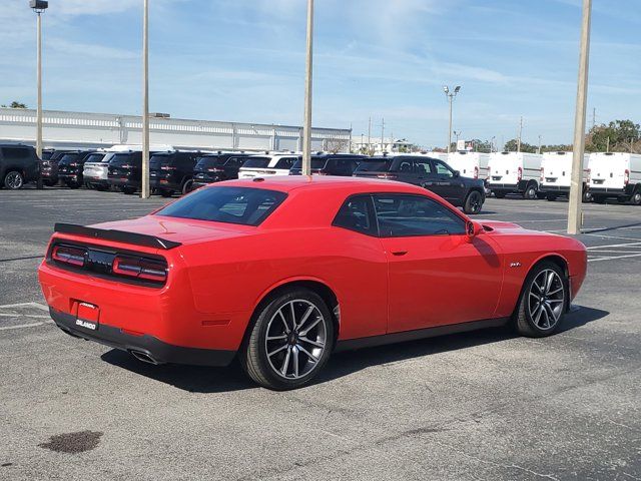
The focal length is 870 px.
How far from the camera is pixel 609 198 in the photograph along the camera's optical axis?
4044cm

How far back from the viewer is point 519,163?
40.6 m

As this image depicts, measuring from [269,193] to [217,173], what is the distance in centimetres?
2468

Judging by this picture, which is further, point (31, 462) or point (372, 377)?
point (372, 377)

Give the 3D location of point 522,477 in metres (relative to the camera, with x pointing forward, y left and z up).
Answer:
(4.62, -1.07, -1.25)

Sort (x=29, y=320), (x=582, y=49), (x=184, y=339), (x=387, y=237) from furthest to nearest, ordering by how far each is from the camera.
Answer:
(x=582, y=49) → (x=29, y=320) → (x=387, y=237) → (x=184, y=339)

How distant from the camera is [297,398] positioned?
6.02 meters

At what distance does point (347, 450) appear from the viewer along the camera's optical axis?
495cm

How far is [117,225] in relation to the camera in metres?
6.44

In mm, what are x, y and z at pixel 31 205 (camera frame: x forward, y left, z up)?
(26141, 8640, 1033)

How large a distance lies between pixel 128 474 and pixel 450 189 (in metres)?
22.2

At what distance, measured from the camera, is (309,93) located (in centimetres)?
2588

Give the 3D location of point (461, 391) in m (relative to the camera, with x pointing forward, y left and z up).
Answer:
(6.27, -1.01, -1.08)

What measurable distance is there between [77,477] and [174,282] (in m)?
1.50

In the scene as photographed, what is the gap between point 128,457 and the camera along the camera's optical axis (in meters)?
4.74

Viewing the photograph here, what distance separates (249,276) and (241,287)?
0.10m

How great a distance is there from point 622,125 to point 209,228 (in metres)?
77.4

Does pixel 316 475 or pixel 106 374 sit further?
pixel 106 374

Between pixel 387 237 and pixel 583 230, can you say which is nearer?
pixel 387 237

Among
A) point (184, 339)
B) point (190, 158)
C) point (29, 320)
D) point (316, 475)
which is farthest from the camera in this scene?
point (190, 158)

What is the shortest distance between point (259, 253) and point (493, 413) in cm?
189

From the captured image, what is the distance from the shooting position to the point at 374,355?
7.34 metres

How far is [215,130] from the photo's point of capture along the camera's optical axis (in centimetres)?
6581
